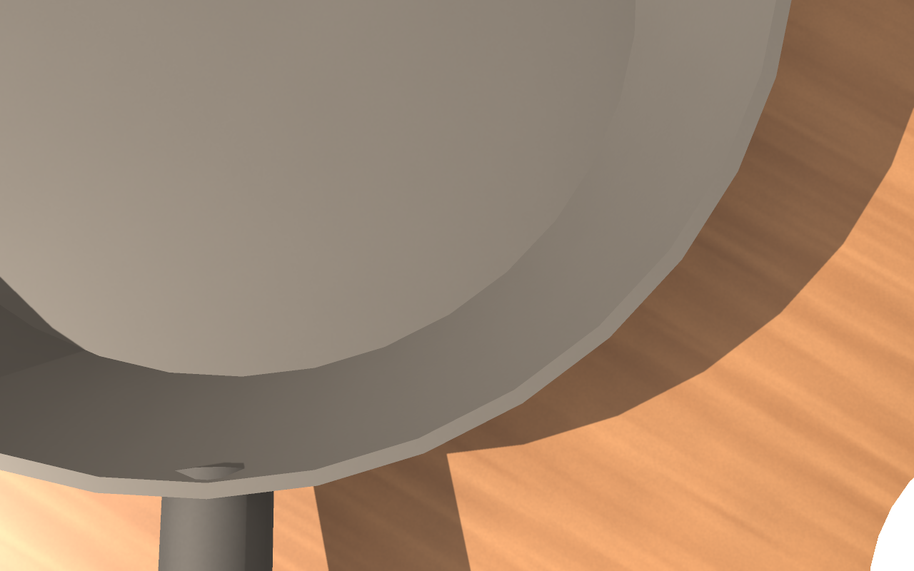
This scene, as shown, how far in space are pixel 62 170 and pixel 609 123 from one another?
0.126 meters

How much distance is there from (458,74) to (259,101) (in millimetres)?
46

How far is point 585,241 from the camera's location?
276 millimetres

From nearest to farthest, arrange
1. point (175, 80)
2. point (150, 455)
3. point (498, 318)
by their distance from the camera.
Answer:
point (150, 455) < point (498, 318) < point (175, 80)

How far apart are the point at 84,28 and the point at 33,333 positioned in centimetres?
7.2

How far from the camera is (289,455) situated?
24.9 cm

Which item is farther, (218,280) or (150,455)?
(218,280)

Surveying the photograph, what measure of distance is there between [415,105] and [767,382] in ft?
0.334

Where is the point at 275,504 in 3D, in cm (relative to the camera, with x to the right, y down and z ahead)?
(-4.0, 4.9, 28.6)

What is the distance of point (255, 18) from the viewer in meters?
0.301

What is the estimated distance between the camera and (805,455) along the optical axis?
0.288 metres

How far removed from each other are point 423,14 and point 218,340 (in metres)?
0.089

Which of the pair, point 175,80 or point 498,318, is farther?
point 175,80

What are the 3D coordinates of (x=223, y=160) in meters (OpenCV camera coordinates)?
(-0.053, -0.029, 0.295)

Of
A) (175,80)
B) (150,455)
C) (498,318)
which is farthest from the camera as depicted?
(175,80)

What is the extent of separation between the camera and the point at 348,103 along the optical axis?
0.975ft

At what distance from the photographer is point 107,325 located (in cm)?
28.9

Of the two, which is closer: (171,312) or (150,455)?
(150,455)

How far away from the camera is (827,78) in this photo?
30.2cm

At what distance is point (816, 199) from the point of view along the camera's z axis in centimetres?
29.7

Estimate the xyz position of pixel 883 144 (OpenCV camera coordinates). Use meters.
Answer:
(0.099, -0.033, 0.300)

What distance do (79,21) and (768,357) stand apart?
0.580 feet

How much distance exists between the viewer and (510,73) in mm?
298
